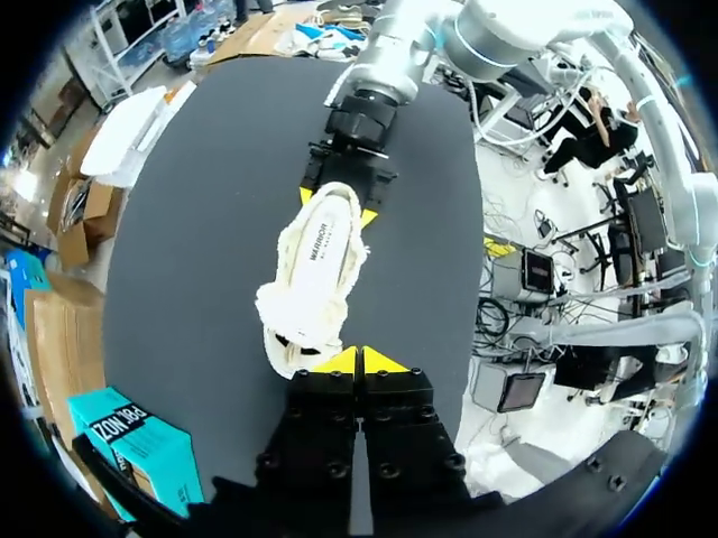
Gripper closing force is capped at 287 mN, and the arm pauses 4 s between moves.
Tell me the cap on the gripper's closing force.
287 mN
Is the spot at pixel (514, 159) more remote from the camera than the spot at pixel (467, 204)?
yes
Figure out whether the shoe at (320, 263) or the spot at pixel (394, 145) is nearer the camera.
Going with the shoe at (320, 263).
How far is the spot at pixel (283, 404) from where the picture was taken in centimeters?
I'd estimate 28.4 cm.
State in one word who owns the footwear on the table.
Unknown
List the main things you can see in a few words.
White shoe, dark table, robot arm, gripper, teal box, cardboard boxes, monitors, seated person
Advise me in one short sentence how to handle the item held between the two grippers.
Grip it gently by its edges and move both grippers together so it isn't stretched or twisted.
